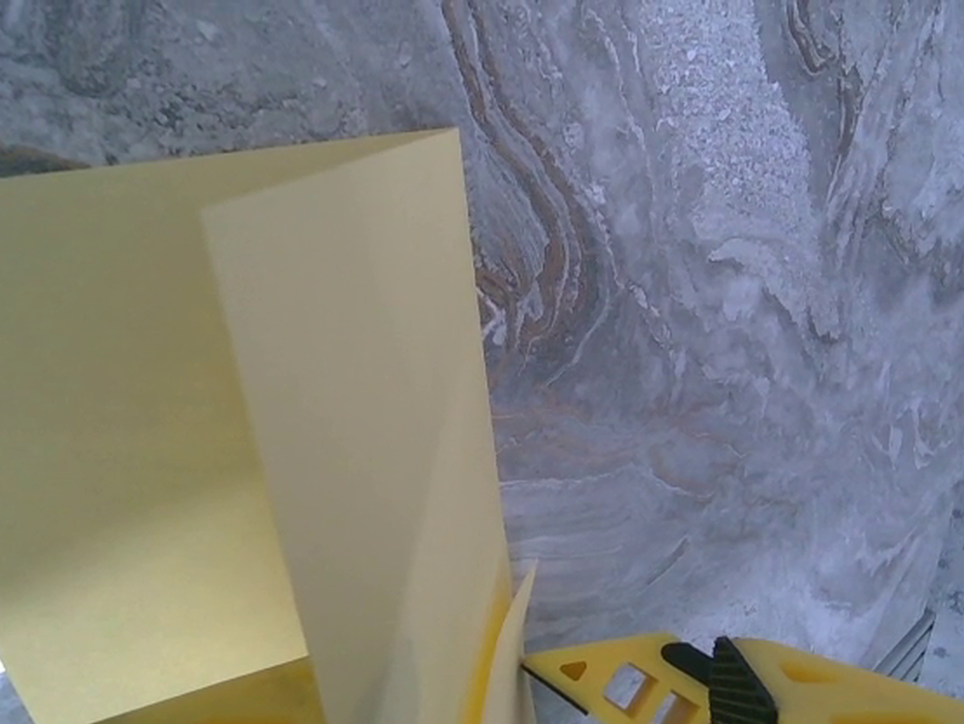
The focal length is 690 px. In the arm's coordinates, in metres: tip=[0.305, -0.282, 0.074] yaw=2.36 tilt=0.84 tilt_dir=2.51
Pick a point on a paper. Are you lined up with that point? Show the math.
Paper: at (209, 512)
Going straight down, the gripper lands at: (331, 531)
Offset right in the image ≈ -0.022 m
Offset up in the image ≈ 0.012 m
Image right, in the arm's axes = (cos(yaw), sin(yaw)) = (cos(2.36), sin(2.36)) = (-0.710, 0.704)
Image up, in the arm's axes = (-sin(yaw), cos(yaw)) = (-0.704, -0.710)
Move = offset right × image right + offset up × image up = -0.022 × (-0.710, 0.704) + 0.012 × (-0.704, -0.710) = (0.007, -0.024) m
Goal = tip + move = (0.305, -0.282) + (0.007, -0.024) = (0.312, -0.306) m
Length of the move = √(0.007² + (-0.024)²) = 0.025 m
Lined up (within 0.02 m)? 0.025 ≥ 0.02, so no
